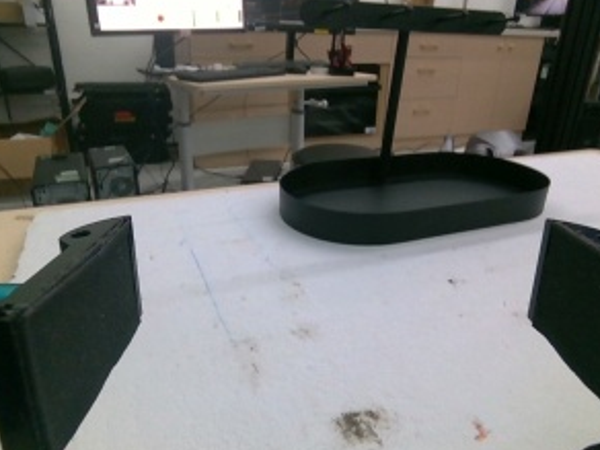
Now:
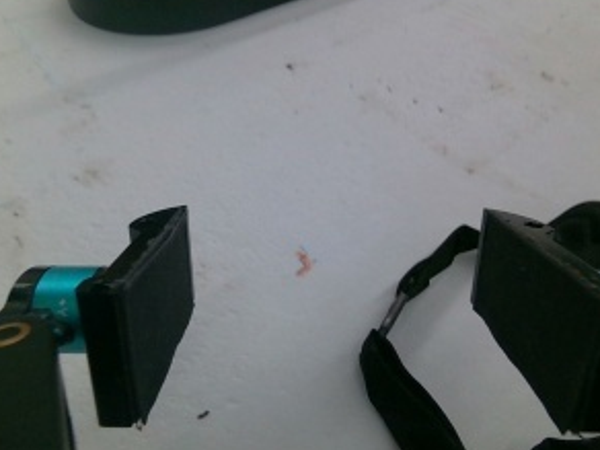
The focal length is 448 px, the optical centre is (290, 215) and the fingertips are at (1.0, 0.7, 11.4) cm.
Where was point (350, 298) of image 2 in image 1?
out of view
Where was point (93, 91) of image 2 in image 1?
[301, 275]
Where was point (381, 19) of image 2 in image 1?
[524, 257]
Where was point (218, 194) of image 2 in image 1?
[403, 364]
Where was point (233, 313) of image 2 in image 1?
out of view
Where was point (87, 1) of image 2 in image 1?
[295, 212]
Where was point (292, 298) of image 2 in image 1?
out of view
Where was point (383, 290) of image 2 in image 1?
out of view
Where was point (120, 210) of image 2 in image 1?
[327, 361]
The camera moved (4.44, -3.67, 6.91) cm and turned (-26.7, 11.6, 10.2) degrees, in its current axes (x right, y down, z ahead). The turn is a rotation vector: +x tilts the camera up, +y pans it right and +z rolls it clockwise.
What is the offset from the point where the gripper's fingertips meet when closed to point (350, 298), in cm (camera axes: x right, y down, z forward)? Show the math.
In image 1: out of view, so can't triangulate
Estimated depth ≈ 16.0 cm
Right of the camera = (x − centre x) × depth / focal length = (350 − 290) × 16.0 / 448 = 2.1 cm
Down from the camera = (y − centre y) × depth / focal length = (298 − 215) × 16.0 / 448 = 3.0 cm
Offset = (right, down, depth) − fingertips = (2.1, 3.0, 16.0) − (1.0, 0.7, 11.4) = (1.1, 2.3, 4.6) cm
Between the fingers? no
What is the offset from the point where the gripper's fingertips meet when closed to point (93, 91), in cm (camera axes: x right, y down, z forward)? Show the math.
In image 1: (301, 275)
Lens distortion: small
With the camera's turn undone = (301, 275) rotated by (26.7, -11.6, -10.2) degrees = (198, 65)
Parallax in x = 198 − 93 = 105 px
Pixels from centre = 198 − 290 = -92 px
Depth = (focal length × move right − pixels from centre × move ahead) / parallax = (448 × 4.44 − (-92) × 6.91) / 105 = (1989.12 − (-635.72)) / 105 = 2624.84 / 105 = 25.0 cm
Right of the camera = (x − centre x) × depth / focal length = (93 − 290) × 25.0 / 448 = -11.0 cm
Down from the camera = (y − centre y) × depth / focal length = (91 − 215) × 25.0 / 448 = -6.9 cm
Offset = (right, down, depth) − fingertips = (-11.0, -6.9, 25.0) − (1.0, 0.7, 11.4) = (-12.0, -7.6, 13.6) cm
Between the fingers? no
